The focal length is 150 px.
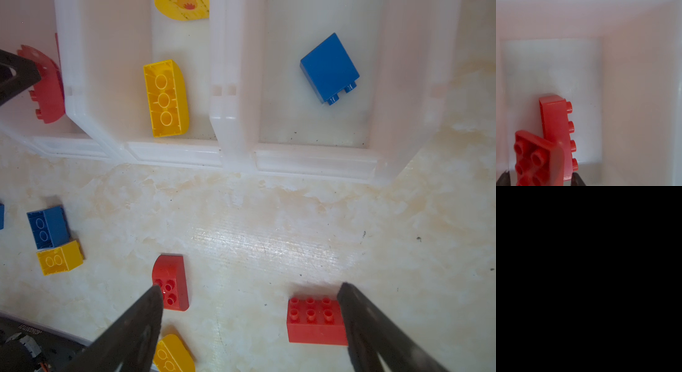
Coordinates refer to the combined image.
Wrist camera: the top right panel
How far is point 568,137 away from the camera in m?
0.125

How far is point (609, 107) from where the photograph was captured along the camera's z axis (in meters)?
0.157

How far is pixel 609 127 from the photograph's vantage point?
0.159 metres

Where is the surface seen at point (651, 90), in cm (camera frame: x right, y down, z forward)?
(3.6, -0.1, 11.1)

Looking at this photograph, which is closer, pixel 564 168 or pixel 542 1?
pixel 542 1

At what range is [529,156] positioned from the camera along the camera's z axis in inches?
3.76

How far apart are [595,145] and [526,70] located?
102mm

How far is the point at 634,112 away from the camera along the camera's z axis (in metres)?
0.125

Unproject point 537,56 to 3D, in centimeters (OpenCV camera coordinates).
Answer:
(-4.8, -3.3, 13.9)

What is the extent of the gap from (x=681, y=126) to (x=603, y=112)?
7.5 cm

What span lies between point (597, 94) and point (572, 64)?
3.8 cm

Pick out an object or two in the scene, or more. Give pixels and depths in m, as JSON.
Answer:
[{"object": "red lego", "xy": [537, 179], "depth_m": 0.097}]

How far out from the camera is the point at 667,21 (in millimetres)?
97

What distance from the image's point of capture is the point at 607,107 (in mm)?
160

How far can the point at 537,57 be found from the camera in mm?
139

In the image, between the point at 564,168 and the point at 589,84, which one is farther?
the point at 589,84

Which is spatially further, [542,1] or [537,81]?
[537,81]

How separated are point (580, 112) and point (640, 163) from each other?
0.208 feet
